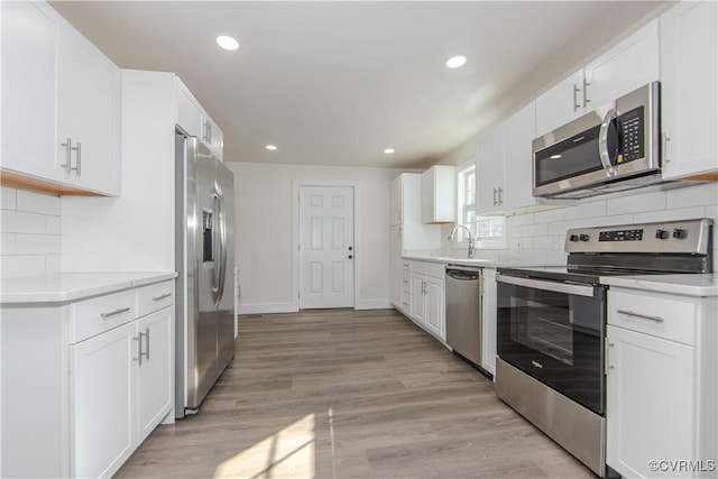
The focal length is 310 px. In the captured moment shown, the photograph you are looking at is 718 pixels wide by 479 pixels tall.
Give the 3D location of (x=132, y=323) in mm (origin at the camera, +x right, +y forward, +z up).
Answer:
(-1084, 1490, -403)

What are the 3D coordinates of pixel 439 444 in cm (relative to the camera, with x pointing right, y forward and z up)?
(43, 167, -110)

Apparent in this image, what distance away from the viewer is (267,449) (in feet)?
5.40

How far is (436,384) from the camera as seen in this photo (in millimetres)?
2395

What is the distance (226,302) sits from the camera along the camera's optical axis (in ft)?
8.26

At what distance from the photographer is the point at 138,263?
72.3 inches

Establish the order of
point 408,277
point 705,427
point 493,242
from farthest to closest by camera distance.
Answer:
point 408,277 > point 493,242 > point 705,427

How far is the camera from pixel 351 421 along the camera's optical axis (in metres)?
1.90

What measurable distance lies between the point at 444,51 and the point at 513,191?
3.77 ft

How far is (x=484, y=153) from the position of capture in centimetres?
285

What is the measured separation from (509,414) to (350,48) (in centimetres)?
257

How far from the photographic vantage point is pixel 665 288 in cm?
114

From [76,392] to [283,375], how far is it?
5.19 feet

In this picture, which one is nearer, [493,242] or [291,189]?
[493,242]

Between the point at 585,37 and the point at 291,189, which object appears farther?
the point at 291,189

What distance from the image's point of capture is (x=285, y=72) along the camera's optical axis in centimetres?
234

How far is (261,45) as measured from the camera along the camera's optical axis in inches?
79.7

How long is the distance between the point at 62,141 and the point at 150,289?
814 mm

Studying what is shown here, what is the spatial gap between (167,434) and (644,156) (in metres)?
2.86

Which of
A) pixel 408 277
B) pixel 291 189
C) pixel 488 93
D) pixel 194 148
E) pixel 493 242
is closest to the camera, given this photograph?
pixel 194 148

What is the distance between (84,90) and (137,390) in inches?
60.9

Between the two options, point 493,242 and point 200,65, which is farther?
point 493,242

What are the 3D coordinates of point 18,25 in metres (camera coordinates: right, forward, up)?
(-1.38, 1.26, 0.87)
